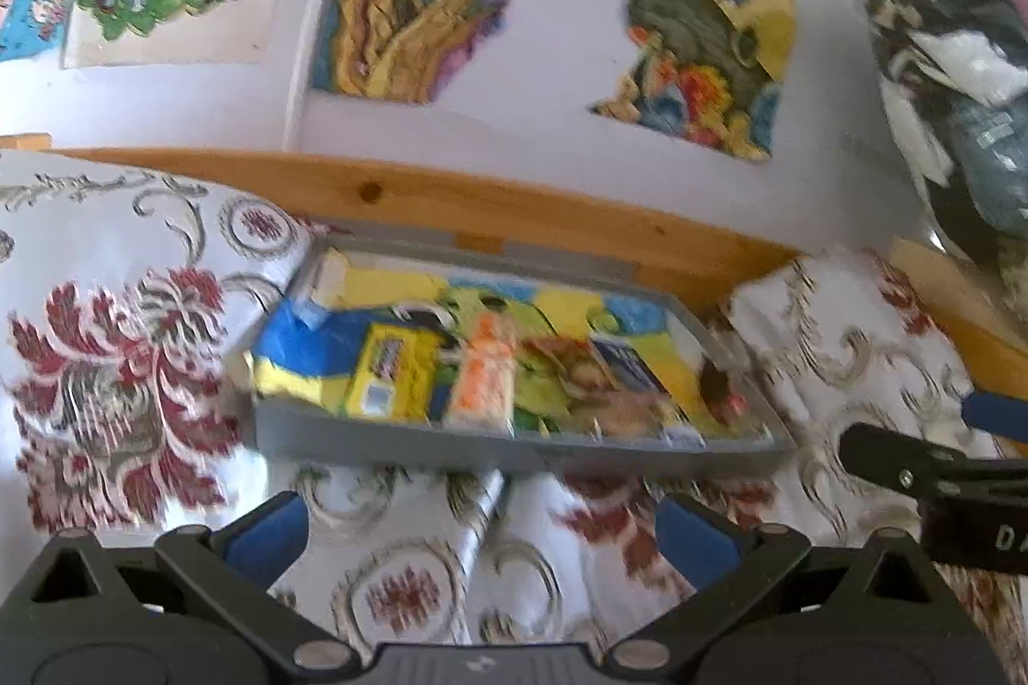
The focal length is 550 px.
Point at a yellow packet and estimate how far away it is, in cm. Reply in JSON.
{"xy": [390, 386], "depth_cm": 34.2}
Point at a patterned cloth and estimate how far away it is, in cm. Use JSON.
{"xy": [72, 307], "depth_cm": 25.7}
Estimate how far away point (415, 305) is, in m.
0.461
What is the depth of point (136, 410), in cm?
25.5
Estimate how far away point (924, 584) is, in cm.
6.0
